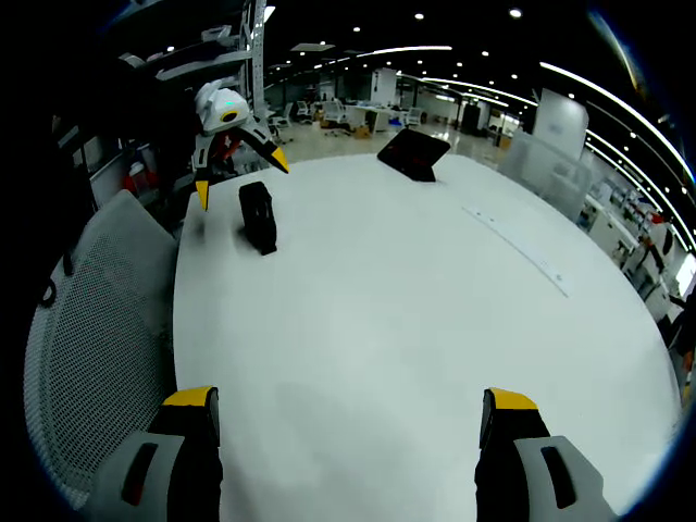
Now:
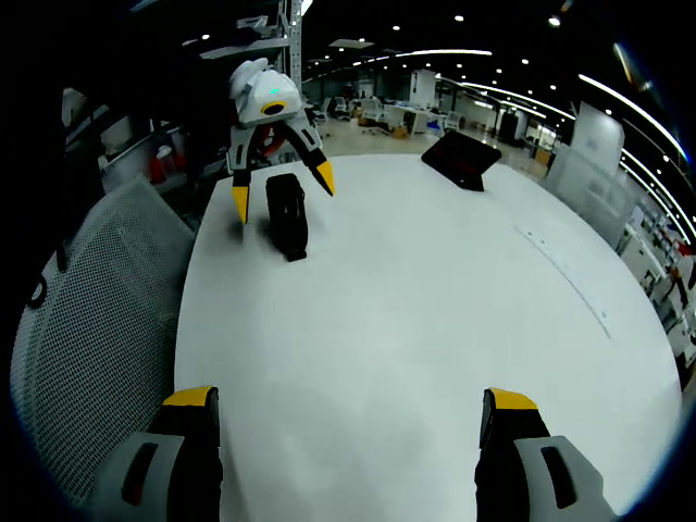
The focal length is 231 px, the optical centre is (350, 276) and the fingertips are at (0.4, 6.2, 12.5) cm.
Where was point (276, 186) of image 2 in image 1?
[248, 193]
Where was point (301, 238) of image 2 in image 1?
[271, 235]
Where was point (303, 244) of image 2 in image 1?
[273, 239]
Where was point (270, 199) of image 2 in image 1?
[243, 205]
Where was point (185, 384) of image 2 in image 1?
[184, 384]
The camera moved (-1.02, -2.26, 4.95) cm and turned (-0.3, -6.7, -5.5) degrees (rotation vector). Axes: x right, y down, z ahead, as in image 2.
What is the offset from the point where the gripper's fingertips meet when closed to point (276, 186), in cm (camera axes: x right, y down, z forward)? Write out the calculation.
Match in image 1: (248, 193)
Lens distortion: too large to triangulate
Estimated depth ≈ 25.6 cm
Right of the camera ≈ -9.0 cm
Down from the camera ≈ -11.0 cm
Offset = (right, down, depth) − fingertips = (-9.0, -11.0, 25.6) − (0.4, 6.2, 12.5) = (-9.4, -17.2, 13.1) cm
Would the fingertips close on that exact spot? no
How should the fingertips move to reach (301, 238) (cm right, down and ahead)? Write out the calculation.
Match in image 1: (271, 235)
Lens distortion: small
With the camera's turn undone = (271, 235) rotated by (0.3, 6.7, 5.5) degrees = (304, 229)
Shift in y = 229 − 238 = -9 px, too small to triangulate
Estimated depth ≈ 27.6 cm
Right of the camera ≈ -6.0 cm
Down from the camera ≈ -4.6 cm
Offset = (right, down, depth) − fingertips = (-6.0, -4.6, 27.6) − (0.4, 6.2, 12.5) = (-6.4, -10.8, 15.1) cm
Would the fingertips close on that exact spot? no
